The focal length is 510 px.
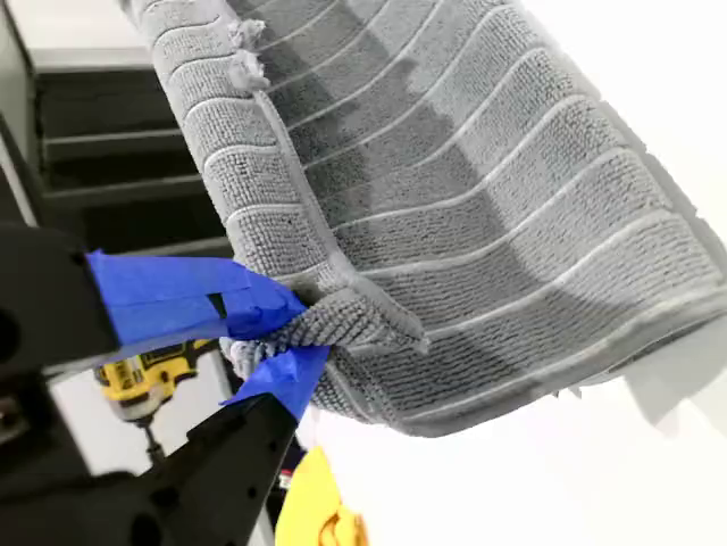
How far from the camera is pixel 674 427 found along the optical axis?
18.1 cm

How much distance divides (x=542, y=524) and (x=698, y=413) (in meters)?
0.118

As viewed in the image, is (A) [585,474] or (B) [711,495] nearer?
(B) [711,495]

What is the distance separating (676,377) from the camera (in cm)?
17.4

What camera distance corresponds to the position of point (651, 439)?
190 millimetres

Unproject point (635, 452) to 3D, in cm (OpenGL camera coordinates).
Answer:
(10.3, -6.9, -19.9)

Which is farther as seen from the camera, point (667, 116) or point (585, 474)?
point (585, 474)

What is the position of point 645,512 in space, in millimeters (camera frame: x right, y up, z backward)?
(108, -93, -199)

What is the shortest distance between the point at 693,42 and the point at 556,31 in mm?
57

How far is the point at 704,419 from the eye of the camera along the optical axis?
169mm

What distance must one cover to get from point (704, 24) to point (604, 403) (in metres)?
0.136

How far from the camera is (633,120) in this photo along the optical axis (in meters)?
0.177

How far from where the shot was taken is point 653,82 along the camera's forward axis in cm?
16.7

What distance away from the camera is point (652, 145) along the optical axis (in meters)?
0.172

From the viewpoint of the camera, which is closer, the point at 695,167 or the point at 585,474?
the point at 695,167

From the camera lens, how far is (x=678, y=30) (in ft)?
0.510
